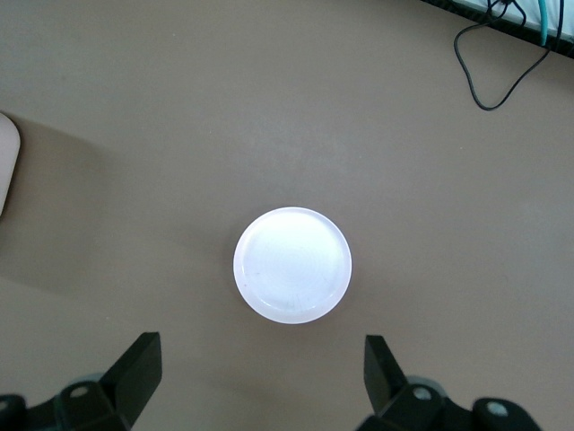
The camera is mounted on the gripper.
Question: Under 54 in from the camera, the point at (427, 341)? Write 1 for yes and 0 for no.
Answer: 1

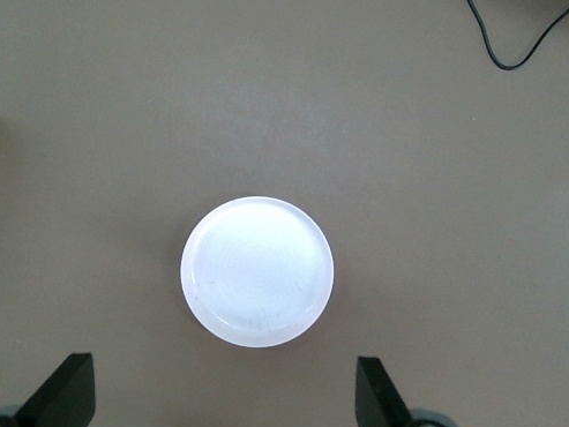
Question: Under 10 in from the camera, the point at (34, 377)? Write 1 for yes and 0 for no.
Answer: 0

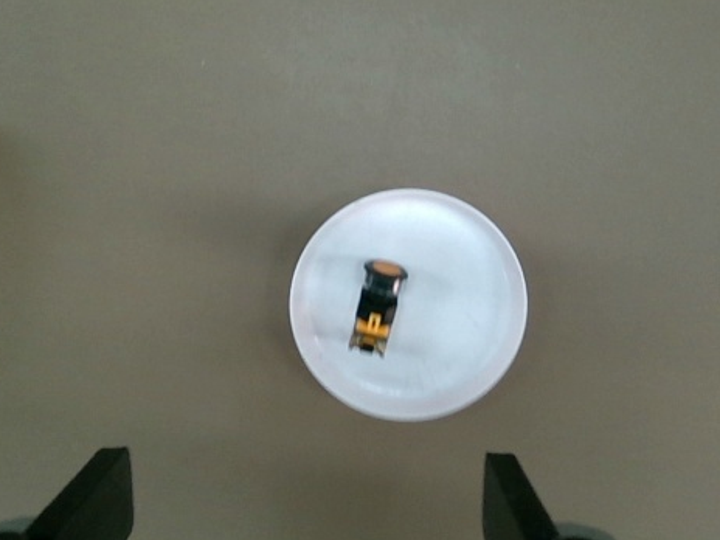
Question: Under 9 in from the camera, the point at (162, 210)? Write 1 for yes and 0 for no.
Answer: 0

